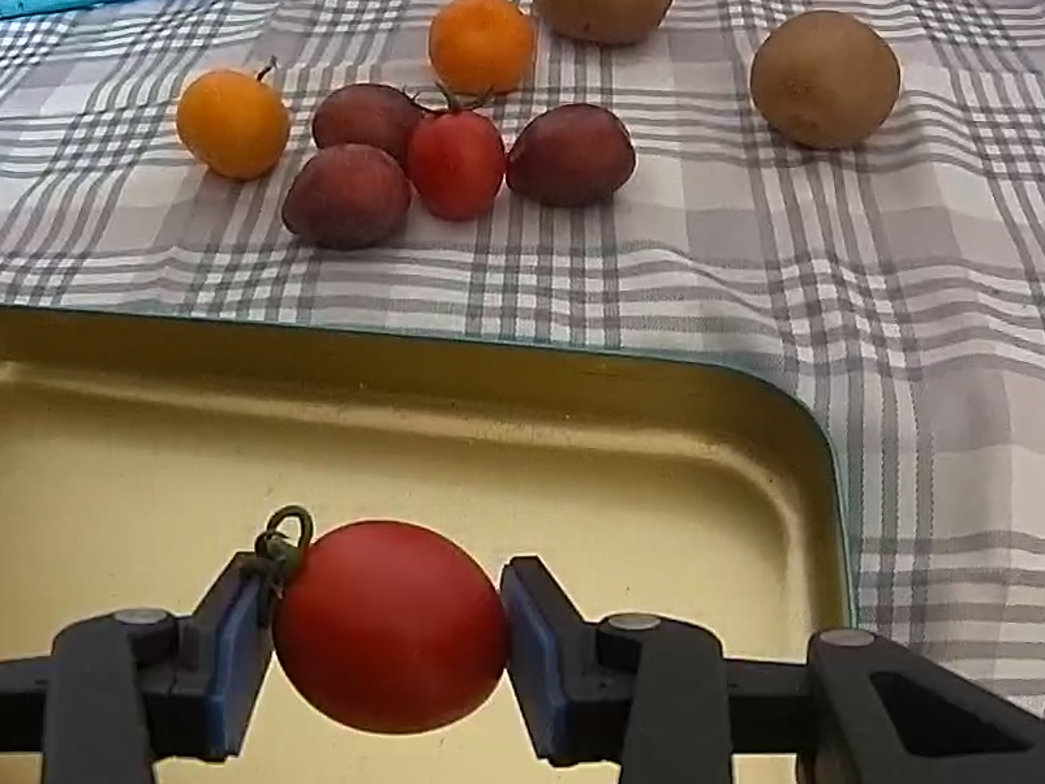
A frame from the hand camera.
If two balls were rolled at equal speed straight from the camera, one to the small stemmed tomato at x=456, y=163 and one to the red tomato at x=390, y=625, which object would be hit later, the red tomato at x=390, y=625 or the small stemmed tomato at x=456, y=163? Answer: The small stemmed tomato.
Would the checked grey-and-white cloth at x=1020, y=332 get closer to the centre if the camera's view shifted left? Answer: No.
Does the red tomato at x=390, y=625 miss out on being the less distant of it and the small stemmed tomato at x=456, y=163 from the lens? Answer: No.
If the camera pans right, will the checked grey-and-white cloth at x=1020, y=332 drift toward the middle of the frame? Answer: Yes.
